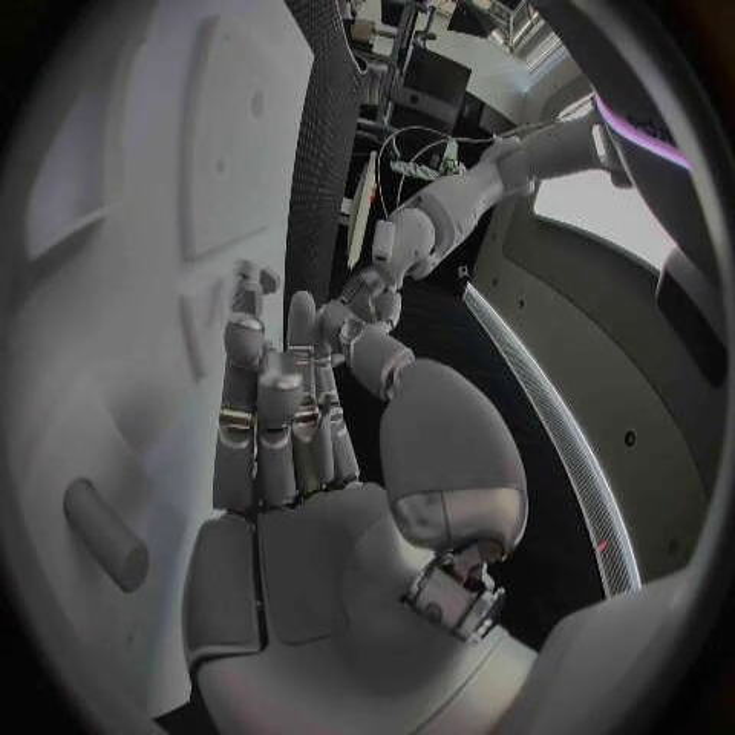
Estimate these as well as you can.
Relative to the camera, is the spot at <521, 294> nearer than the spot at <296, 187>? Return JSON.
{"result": false}
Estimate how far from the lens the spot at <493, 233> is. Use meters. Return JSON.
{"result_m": 2.08}
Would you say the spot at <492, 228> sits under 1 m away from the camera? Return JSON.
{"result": false}
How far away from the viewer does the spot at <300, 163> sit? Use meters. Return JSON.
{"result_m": 0.20}
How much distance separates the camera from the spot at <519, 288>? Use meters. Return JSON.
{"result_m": 1.69}
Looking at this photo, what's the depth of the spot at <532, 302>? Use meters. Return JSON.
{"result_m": 1.53}
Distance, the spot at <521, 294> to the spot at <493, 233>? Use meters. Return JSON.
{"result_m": 0.87}
